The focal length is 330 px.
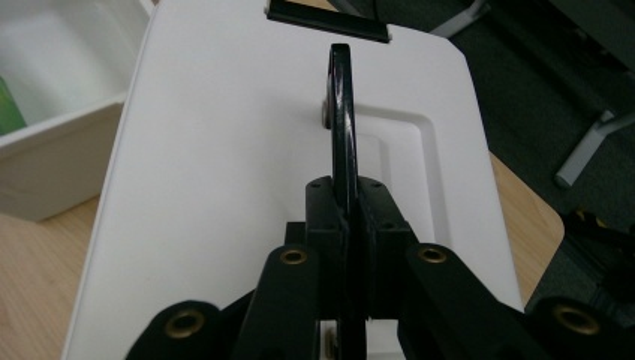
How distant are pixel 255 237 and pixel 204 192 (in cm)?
2.9

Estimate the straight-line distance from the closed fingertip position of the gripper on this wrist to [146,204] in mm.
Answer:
75

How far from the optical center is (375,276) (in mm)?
76

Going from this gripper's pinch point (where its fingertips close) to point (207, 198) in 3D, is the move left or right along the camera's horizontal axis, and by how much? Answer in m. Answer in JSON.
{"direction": "left", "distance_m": 0.055}

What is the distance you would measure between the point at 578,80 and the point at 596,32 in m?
0.445

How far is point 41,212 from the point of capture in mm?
263

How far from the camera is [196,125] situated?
156 millimetres

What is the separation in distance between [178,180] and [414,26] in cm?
146.6

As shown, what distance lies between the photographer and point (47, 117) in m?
0.308

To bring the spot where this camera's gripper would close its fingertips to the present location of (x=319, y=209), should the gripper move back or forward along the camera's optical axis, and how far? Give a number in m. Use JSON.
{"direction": "back", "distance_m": 0.026}

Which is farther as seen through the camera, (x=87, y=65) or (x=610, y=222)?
(x=610, y=222)

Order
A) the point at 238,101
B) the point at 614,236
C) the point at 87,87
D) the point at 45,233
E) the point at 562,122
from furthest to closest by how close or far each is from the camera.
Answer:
the point at 562,122
the point at 614,236
the point at 87,87
the point at 45,233
the point at 238,101

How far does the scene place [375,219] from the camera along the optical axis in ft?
0.259

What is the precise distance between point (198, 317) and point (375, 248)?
0.130 feet

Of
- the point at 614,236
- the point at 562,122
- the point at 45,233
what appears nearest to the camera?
the point at 45,233

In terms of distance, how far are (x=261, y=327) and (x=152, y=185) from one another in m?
0.099

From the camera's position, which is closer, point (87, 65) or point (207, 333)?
point (207, 333)

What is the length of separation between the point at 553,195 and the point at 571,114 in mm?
428

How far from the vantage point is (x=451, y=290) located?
0.198 feet

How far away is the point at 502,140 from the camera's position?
1246mm

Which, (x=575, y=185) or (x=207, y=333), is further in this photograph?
(x=575, y=185)

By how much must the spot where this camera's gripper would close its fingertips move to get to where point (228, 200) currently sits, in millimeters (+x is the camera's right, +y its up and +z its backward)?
(-47, -2, -29)

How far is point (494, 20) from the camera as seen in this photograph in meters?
1.490

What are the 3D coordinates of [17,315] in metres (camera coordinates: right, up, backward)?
(-0.238, -0.108, -0.257)

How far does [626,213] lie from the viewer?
4.048 feet

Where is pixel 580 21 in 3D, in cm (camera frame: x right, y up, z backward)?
(89.6, 53.7, -110.1)

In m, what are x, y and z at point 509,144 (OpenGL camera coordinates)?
(0.742, 0.134, -1.245)
